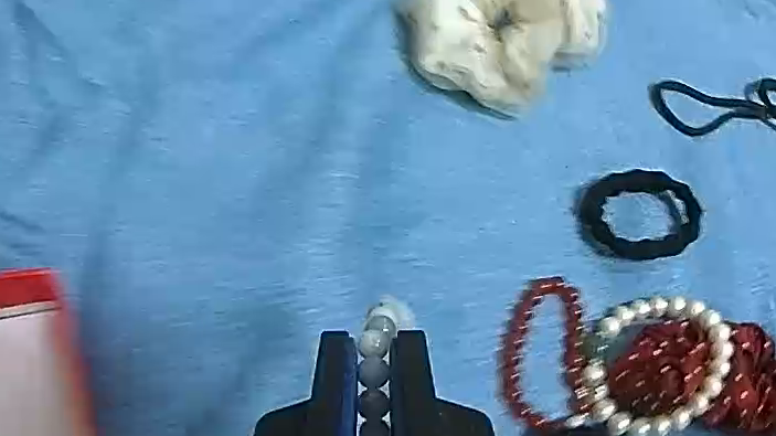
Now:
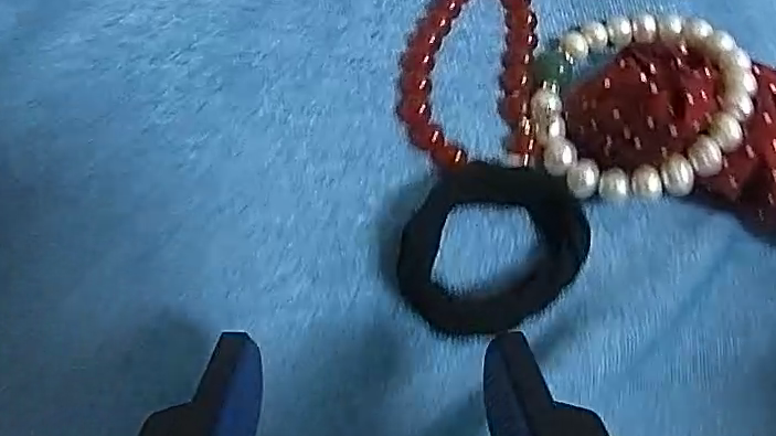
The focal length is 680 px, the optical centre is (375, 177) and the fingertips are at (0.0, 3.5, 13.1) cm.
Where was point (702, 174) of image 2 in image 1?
[695, 415]
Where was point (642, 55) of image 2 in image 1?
[656, 334]
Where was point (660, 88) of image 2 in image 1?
[668, 363]
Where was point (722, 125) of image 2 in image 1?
[708, 383]
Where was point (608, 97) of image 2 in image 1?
[634, 369]
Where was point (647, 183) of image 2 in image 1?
[660, 425]
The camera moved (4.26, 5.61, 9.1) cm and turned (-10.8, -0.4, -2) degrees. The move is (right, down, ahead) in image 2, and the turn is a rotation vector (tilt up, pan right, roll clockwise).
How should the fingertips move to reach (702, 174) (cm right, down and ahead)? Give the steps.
Same point in image 1: (695, 415)
Lens distortion: too large to triangulate
Depth by eye ~ 16.5 cm
Right of the camera ~ 8.6 cm
Down from the camera ~ -0.1 cm
From the fingertips = (right, down, depth) - fingertips = (8.6, -0.1, 16.5) - (0.0, 3.5, 13.1) = (8.6, -3.6, 3.4) cm
Between the fingers? no
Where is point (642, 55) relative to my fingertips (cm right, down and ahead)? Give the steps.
Same point in image 1: (656, 334)
Lens distortion: too large to triangulate
Depth by eye ~ 18.5 cm
Right of the camera ~ 7.8 cm
Down from the camera ~ -3.6 cm
From the fingertips = (right, down, depth) - fingertips = (7.8, -3.6, 18.5) - (0.0, 3.5, 13.1) = (7.8, -7.1, 5.4) cm
Between the fingers? no
